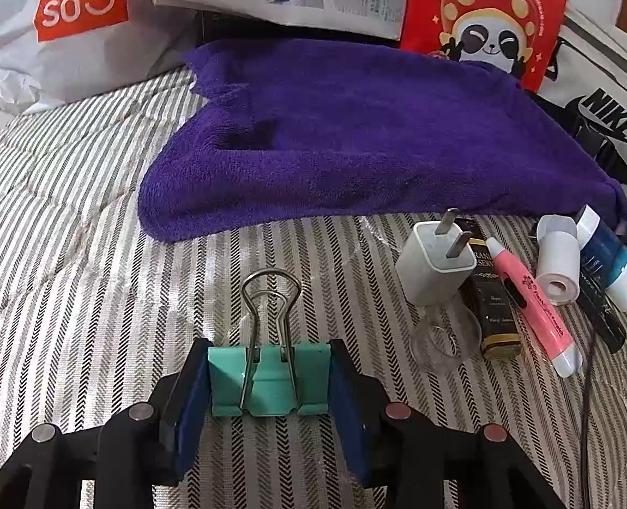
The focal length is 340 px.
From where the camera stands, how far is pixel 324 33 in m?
0.278

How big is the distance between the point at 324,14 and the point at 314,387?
31.6 centimetres

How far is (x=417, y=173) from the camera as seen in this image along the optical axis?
0.515ft

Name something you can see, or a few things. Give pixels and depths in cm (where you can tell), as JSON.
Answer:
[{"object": "pink pen", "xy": [535, 304], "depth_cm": 14.3}, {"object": "white plug charger", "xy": [434, 262], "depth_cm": 13.1}, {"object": "purple towel", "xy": [356, 146]}, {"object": "striped bed cover", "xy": [55, 266], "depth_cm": 13.3}, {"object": "dark tube", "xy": [498, 314], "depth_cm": 13.8}, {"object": "green binder clip", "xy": [267, 385], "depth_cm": 10.3}]

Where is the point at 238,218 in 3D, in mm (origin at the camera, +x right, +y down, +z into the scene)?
(-36, -18, 159)

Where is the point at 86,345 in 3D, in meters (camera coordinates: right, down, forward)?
(-0.093, 0.038, 0.112)

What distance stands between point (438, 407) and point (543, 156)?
0.285m

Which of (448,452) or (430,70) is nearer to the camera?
(448,452)

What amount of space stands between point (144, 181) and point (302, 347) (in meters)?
0.108

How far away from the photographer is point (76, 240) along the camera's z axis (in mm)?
146

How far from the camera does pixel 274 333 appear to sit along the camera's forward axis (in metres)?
0.131

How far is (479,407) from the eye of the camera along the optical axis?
0.391 ft

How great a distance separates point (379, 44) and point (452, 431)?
0.360 meters

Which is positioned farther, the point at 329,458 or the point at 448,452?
the point at 329,458

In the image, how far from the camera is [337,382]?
0.315 feet

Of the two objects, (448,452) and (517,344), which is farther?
(517,344)

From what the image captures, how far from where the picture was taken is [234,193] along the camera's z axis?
0.144m

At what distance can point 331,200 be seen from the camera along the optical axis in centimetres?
16.3
